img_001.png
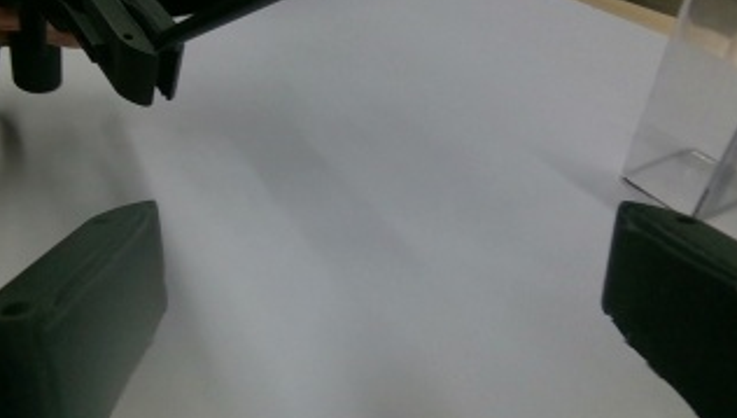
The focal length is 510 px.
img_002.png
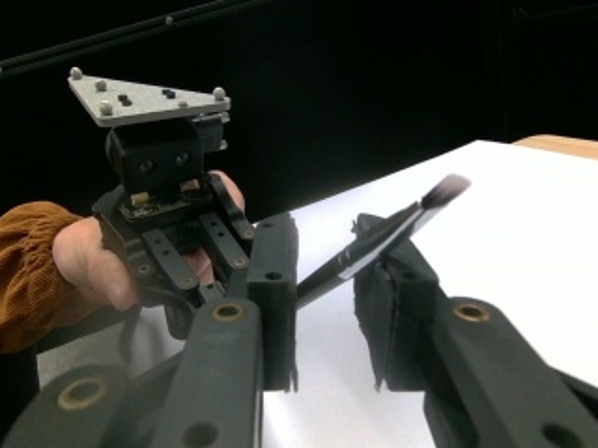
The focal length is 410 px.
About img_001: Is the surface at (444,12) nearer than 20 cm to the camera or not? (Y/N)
N.
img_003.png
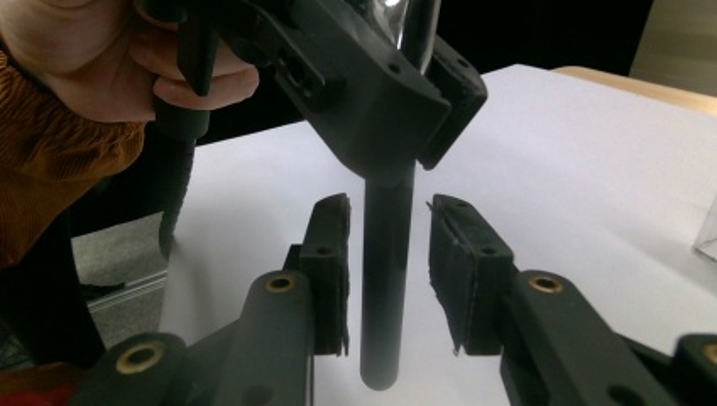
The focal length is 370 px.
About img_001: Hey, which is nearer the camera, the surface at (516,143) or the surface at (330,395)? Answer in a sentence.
That would be the surface at (330,395).
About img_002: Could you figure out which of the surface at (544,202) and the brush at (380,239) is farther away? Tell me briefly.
Probably the surface at (544,202).
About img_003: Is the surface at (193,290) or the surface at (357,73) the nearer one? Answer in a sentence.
The surface at (357,73) is nearer the lens.
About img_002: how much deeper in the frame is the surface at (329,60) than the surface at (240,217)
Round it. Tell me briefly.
68 cm more distance.
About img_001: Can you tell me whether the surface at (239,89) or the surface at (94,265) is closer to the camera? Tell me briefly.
The surface at (94,265), by the look of it.
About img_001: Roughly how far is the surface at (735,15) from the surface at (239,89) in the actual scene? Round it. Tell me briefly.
Best guess: 28 cm.
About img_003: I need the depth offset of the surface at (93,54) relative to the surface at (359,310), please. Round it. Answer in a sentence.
My estimate is -8 cm.
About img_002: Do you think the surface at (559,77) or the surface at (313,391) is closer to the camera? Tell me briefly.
The surface at (313,391), by the look of it.
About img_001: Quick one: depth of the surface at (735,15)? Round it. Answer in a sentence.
It's 20 cm away.
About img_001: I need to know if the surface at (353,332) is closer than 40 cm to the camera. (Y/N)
Y.
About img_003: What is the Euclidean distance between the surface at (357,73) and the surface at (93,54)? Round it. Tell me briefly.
About 13 cm, straight-line.
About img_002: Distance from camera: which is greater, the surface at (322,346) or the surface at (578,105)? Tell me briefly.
the surface at (578,105)
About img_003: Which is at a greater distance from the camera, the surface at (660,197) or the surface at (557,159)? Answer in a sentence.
The surface at (557,159) is the more distant one.
